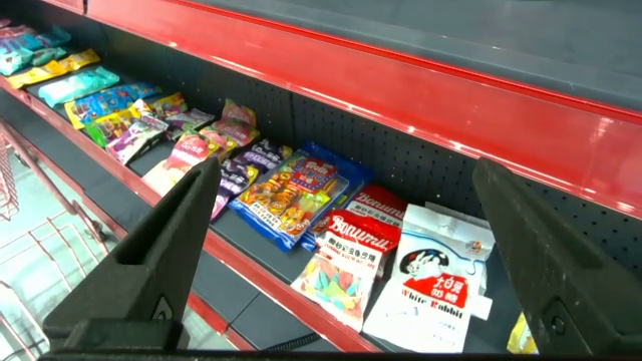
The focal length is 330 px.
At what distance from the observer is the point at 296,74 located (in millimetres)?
220

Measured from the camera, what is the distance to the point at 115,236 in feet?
3.995

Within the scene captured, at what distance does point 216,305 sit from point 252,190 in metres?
0.471

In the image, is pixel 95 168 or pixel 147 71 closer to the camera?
pixel 147 71

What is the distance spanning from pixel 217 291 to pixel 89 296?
0.978m

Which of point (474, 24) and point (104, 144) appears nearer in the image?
point (474, 24)

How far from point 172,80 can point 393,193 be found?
758 millimetres

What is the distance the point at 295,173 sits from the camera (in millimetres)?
680

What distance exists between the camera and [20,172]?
158.7 centimetres

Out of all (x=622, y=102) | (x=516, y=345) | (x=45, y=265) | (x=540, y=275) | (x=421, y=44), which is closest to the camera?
(x=540, y=275)

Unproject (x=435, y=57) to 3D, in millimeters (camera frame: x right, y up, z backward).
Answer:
(63, 67, -178)

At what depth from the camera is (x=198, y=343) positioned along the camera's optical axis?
988 millimetres

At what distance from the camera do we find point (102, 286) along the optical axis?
0.235 feet

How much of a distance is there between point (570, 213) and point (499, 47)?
18.20 inches

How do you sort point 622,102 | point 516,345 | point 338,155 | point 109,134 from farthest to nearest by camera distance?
1. point 109,134
2. point 338,155
3. point 516,345
4. point 622,102

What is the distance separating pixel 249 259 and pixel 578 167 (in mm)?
515

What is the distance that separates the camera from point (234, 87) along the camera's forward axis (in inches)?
32.92

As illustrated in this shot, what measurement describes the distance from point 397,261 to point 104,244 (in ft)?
3.757

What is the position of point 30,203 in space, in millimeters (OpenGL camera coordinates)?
(-1284, -93, -1464)

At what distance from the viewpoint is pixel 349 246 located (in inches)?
20.98

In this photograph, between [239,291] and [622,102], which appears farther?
[239,291]

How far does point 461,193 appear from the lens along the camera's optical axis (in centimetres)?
60.3

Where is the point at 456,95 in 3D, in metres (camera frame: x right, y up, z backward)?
(0.070, 0.043, -0.165)
